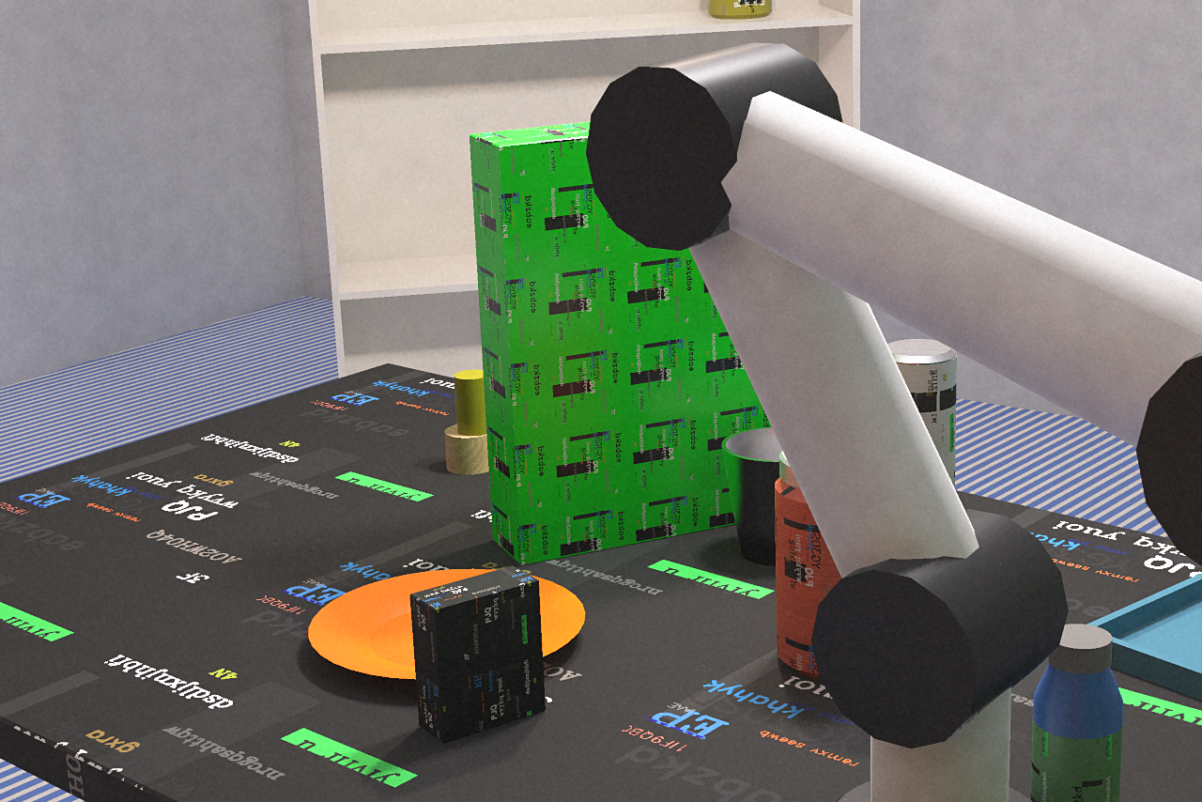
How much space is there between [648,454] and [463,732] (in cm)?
32.5

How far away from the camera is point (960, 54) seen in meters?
4.012

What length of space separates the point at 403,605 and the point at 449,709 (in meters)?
0.191

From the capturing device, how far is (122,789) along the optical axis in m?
1.089

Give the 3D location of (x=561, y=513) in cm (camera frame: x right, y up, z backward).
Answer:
(-2.8, -7.8, -136.6)

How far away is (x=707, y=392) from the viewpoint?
1.387 metres

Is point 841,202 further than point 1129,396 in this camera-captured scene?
Yes

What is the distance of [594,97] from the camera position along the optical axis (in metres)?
2.734

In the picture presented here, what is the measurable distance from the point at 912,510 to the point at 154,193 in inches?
166.39

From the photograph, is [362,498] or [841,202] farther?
[362,498]

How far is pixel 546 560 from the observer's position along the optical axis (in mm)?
1370

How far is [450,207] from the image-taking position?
274.7 centimetres

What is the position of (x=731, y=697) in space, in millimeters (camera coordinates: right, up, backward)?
(76, -173, -1153)

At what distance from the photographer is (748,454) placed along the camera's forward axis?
1.379m

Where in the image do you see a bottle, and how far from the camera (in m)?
(1077, 721), 0.944 m

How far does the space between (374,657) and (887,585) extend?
441mm

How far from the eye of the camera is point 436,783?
1.065m
